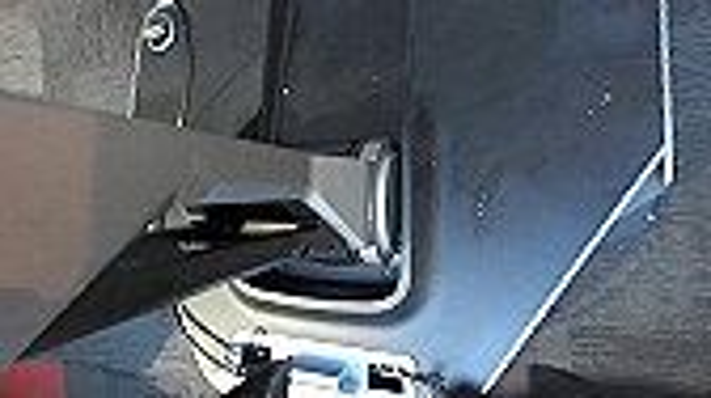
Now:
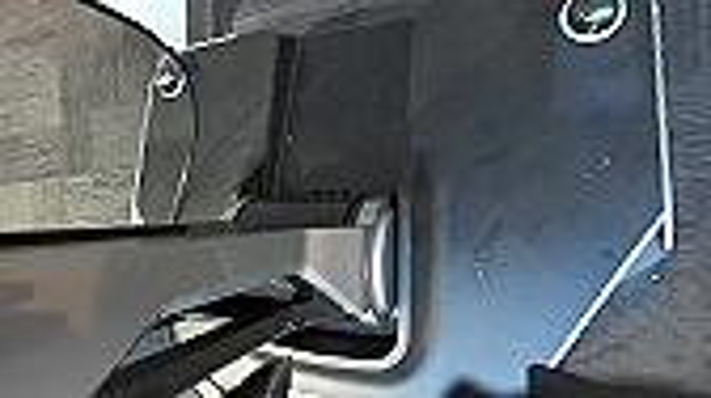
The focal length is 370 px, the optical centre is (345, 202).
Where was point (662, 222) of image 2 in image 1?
[662, 155]
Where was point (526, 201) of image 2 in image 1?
[528, 140]
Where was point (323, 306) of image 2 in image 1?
[328, 238]
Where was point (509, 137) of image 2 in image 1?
[511, 77]
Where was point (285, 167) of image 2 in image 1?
[282, 119]
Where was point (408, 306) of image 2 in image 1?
[409, 248]
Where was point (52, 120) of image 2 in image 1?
[35, 85]
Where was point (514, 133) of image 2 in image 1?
[516, 73]
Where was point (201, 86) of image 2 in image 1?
[191, 37]
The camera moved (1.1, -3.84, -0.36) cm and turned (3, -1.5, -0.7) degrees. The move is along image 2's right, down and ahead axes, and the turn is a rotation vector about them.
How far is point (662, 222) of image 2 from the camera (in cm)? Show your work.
Same point in image 1: (662, 155)
Lens distortion: small
Without the rotation = (662, 155) rotated by (-3, 1.5, 0.7) degrees = (678, 178)
Shift in y = 178 - 222 = -44 px
Pixels from centre = 178 - 202 = -24 px
Depth = (focal length · move down - pixels from centre · move ahead) / shift = (370 · (-3.84) - (-24) · (-0.36)) / (-44) = (-1420.8 - 8.64) / (-44) = -1429.44 / (-44) = 32.5 cm
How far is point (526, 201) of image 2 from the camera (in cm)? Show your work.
Same point in image 1: (528, 140)
Lens distortion: small
Without the rotation = (528, 140) rotated by (-3, 1.5, 0.7) degrees = (539, 161)
Shift in y = 161 - 201 = -40 px
Pixels from centre = 161 - 202 = -41 px
Depth = (focal length · move down - pixels from centre · move ahead) / shift = (370 · (-3.84) - (-41) · (-0.36)) / (-40) = (-1420.8 - 14.76) / (-40) = -1435.56 / (-40) = 35.9 cm
